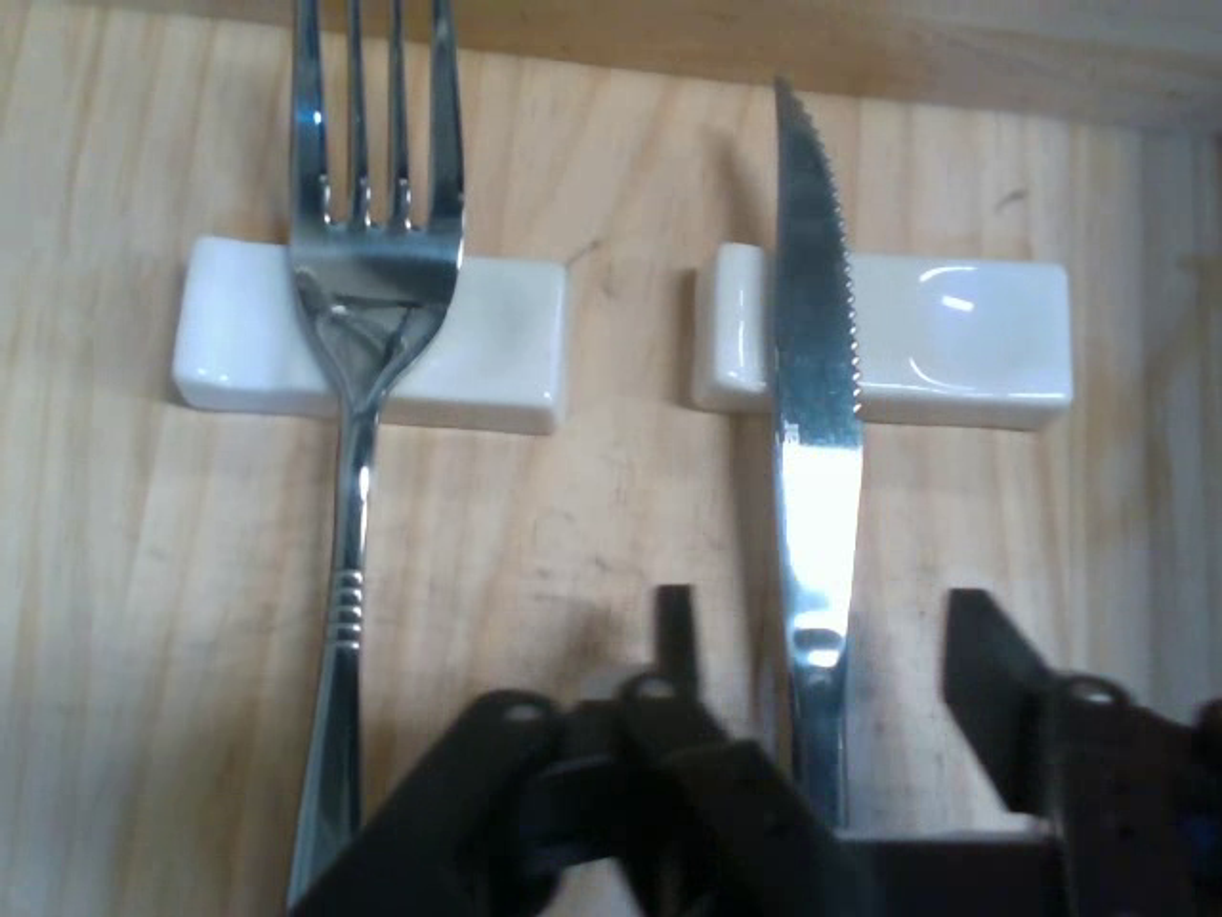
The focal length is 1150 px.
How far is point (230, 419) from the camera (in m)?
0.234
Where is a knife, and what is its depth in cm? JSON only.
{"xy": [812, 421], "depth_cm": 22.5}
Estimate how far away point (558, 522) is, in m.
0.233
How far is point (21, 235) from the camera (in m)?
0.241
